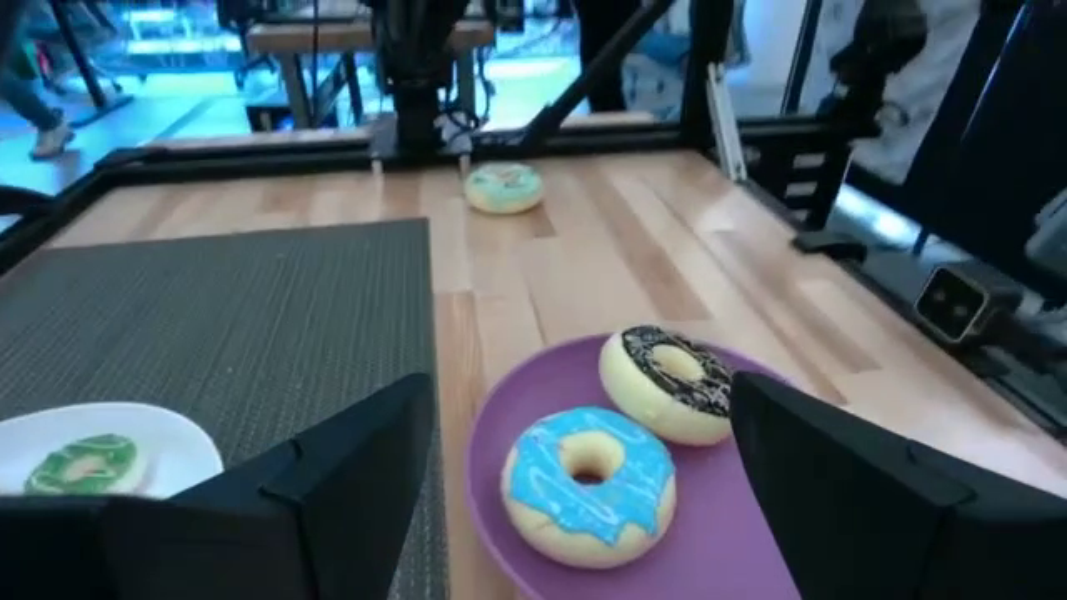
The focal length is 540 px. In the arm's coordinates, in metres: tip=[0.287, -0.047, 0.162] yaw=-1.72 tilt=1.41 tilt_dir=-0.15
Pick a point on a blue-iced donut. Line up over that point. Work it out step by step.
Blue-iced donut: pixel (587, 480)
Where the gripper would land: below the picture
Offset right in the picture ~ 0.013 m
Offset up in the picture ~ 0.106 m
Picture right, in the arm's axes = (cos(yaw), sin(yaw)) = (cos(-1.72), sin(-1.72)) = (-0.149, -0.989)
Picture up, in the arm's axes = (-sin(yaw), cos(yaw)) = (0.989, -0.149)
Move = offset right * picture right + offset up * picture up = 0.013 * (-0.149, -0.989) + 0.106 * (0.989, -0.149) = (0.103, -0.029) m
New position = tip + move = (0.287, -0.047) + (0.103, -0.029) = (0.390, -0.076) m
Distance to move = sqrt(0.103**2 + (-0.029)**2) = 0.107 m
Already lined up (within 0.02 m)? 0.107 >= 0.02, so no
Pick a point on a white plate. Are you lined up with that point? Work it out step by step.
White plate: pixel (179, 449)
Where the gripper would land: below the picture
Offset right in the picture ~ -0.198 m
Offset up in the picture ~ 0.121 m
Picture right, in the arm's axes = (cos(yaw), sin(yaw)) = (cos(-1.72), sin(-1.72)) = (-0.149, -0.989)
Picture up, in the arm's axes = (-sin(yaw), cos(yaw)) = (0.989, -0.149)
Move = offset right * picture right + offset up * picture up = -0.198 * (-0.149, -0.989) + 0.121 * (0.989, -0.149) = (0.149, 0.178) m
New position = tip + move = (0.287, -0.047) + (0.149, 0.178) = (0.436, 0.131) m
Distance to move = sqrt(0.149**2 + 0.178**2) = 0.232 m
Lined up (within 0.02 m)? 0.232 >= 0.02, so no
